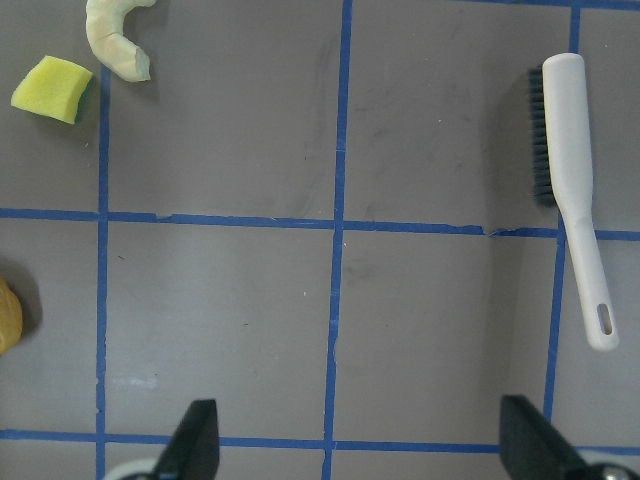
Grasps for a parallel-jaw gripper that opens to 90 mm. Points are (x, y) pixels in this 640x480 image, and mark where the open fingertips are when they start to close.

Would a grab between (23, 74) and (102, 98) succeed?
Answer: Yes

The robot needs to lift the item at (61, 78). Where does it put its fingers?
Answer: [[54, 126], [77, 59]]

